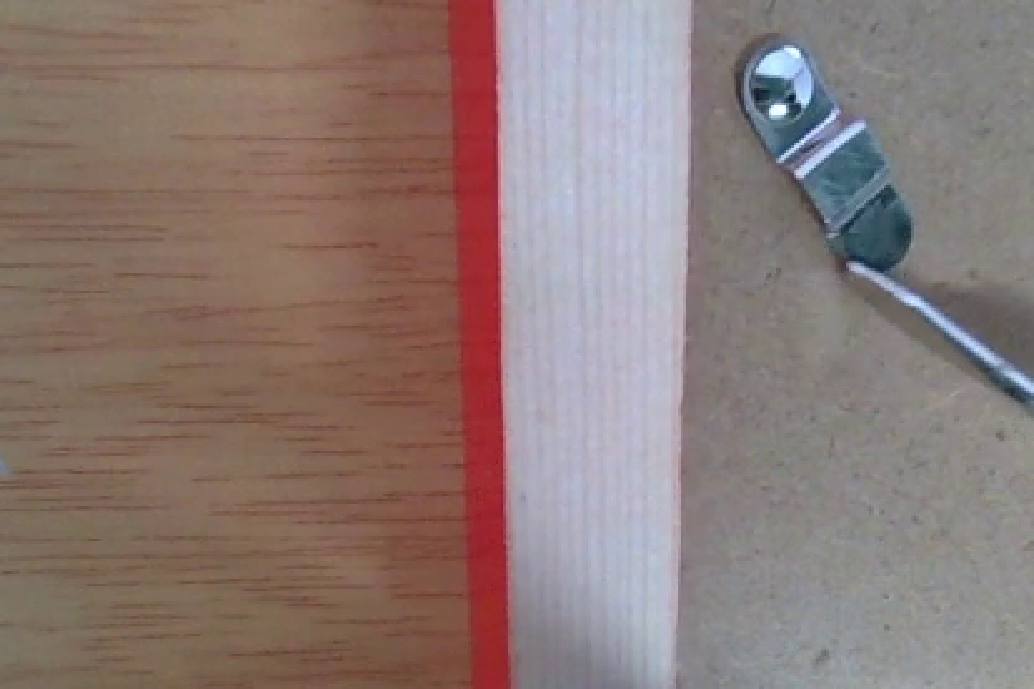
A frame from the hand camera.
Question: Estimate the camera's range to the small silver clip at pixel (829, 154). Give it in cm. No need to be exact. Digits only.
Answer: 9

